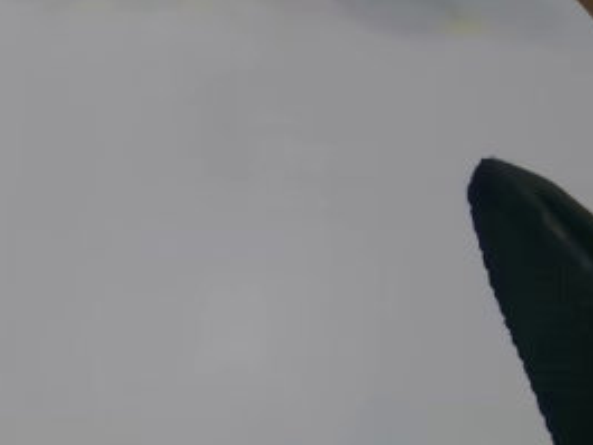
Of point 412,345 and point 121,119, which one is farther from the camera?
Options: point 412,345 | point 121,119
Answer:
point 121,119
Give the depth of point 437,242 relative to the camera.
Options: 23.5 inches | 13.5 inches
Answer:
13.5 inches
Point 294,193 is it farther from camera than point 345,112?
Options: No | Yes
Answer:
No
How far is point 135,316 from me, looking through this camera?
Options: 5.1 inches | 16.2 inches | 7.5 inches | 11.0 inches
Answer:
11.0 inches
